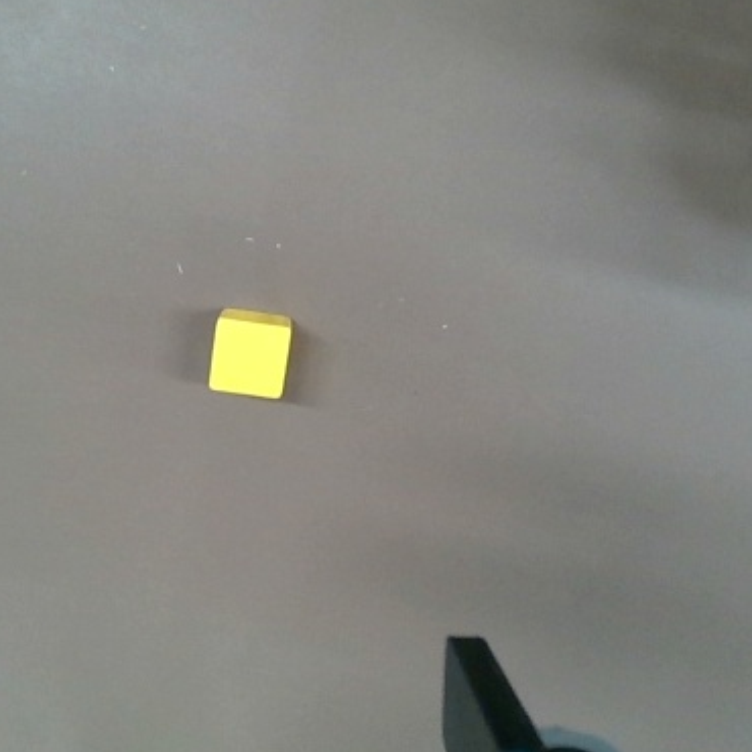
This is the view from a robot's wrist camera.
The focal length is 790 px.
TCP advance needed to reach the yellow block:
36.9 cm
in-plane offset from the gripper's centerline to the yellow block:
0.1 cm right; 3.6 cm up
